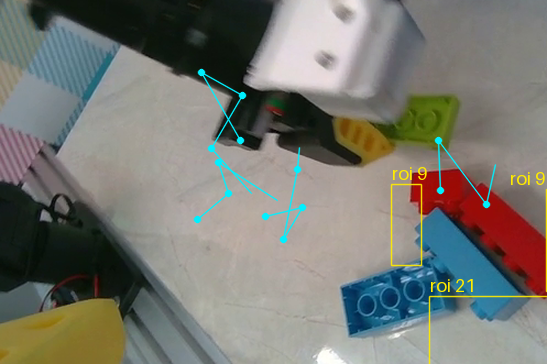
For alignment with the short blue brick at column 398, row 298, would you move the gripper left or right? Easy: right.
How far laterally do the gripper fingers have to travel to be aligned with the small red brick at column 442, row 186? About 6.5cm to the right, I think.
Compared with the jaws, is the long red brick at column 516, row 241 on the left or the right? That's right.
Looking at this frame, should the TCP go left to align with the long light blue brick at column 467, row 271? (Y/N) N.
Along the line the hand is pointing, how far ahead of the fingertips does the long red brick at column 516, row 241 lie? Still 11.1cm.
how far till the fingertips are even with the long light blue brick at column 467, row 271 About 11.0cm along the axis.
